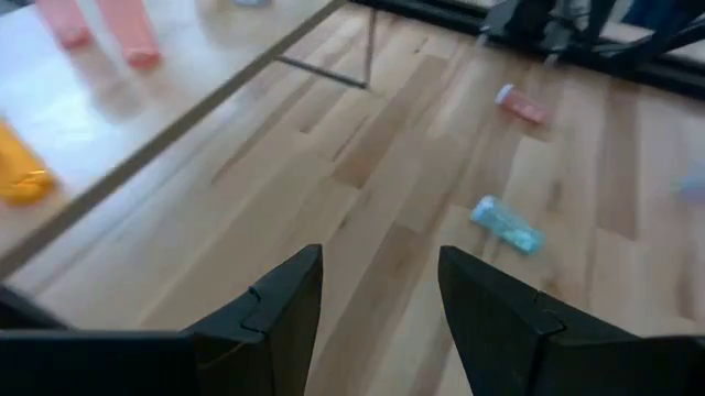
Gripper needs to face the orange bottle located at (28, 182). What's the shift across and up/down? 167 mm to the left; 6 mm up.
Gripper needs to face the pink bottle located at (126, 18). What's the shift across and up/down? 153 mm to the left; 88 mm up.
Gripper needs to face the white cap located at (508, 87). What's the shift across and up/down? 181 mm to the right; 38 mm up.
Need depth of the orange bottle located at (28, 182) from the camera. About 169 mm.
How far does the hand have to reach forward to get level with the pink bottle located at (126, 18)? About 149 mm.
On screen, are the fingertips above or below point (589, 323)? Above.
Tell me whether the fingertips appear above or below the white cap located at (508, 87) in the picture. Below.
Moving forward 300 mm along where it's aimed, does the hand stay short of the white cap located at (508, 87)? Yes.
